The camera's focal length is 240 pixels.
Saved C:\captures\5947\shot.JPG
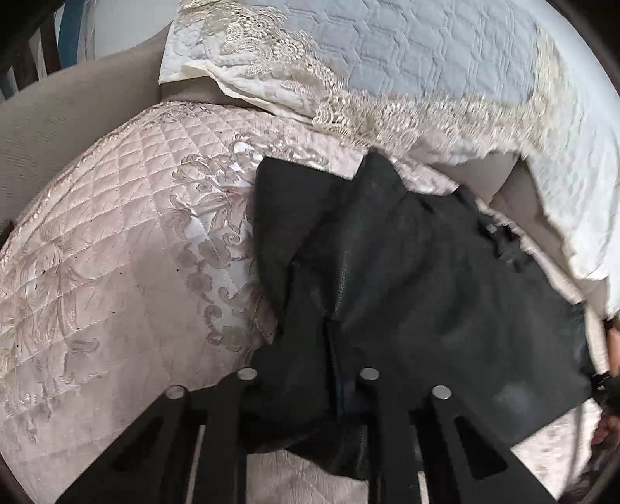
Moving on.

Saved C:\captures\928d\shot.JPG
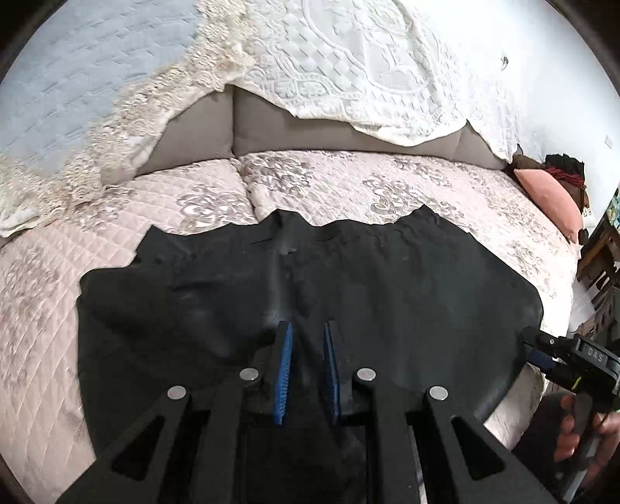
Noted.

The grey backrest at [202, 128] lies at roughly 32.5 cm from the camera.
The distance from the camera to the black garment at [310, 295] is 18.2 cm.
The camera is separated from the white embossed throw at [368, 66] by 32.8 cm.
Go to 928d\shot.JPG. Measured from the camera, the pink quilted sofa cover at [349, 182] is 35.7 cm away.
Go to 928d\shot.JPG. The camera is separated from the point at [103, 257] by 19.4 cm.
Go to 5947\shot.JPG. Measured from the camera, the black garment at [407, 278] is 15.0 cm away.
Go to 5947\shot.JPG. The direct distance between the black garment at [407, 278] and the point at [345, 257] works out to 5.4 cm.
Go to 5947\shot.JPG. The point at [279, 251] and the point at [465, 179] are 37.8 cm apart.
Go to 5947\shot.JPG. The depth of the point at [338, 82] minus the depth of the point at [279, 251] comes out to 10.6 cm.
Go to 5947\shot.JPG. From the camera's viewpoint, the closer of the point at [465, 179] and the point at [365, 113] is the point at [365, 113].
